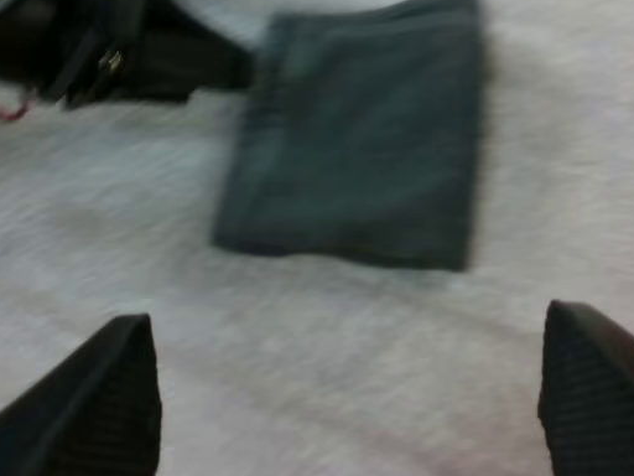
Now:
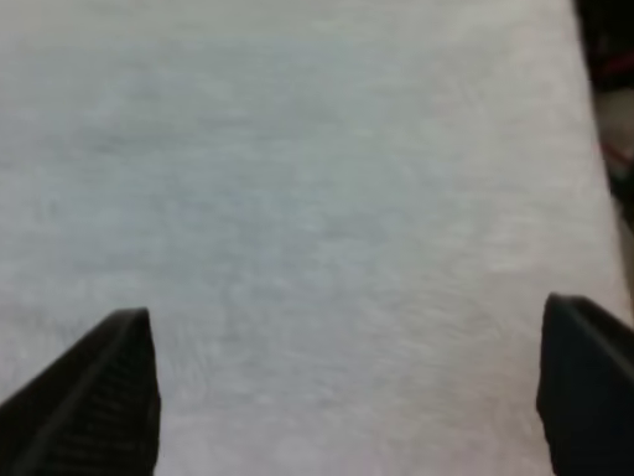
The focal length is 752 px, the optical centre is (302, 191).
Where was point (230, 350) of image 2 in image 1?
[631, 109]
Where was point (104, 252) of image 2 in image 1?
out of view
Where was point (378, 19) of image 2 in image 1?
out of view
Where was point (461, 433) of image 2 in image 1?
out of view
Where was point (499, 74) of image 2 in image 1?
out of view
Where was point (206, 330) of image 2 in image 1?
[608, 87]
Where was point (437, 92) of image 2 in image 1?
out of view
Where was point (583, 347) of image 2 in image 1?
on the gripper
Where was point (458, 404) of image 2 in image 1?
out of view
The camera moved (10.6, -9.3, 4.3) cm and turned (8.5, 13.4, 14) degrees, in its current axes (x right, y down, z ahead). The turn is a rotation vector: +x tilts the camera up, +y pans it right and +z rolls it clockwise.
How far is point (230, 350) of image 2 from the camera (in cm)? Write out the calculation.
Same point in image 1: (631, 109)
Lens distortion: small
Without the rotation = (631, 109) rotated by (-8.5, -13.4, -14) degrees = (423, 171)
Parallax in x = 423 - 230 = 193 px
Pixels from centre = 423 - 302 = 121 px
Depth = (focal length * move right - pixels from centre * move ahead) / parallax = (752 * 10.6 - 121 * 4.3) / 193 = (7971.2 - 520.3) / 193 = 7450.9 / 193 = 38.6 cm
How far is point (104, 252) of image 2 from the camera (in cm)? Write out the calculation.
Same point in image 1: out of view, so can't triangulate
Estimated depth ≈ 42.7 cm
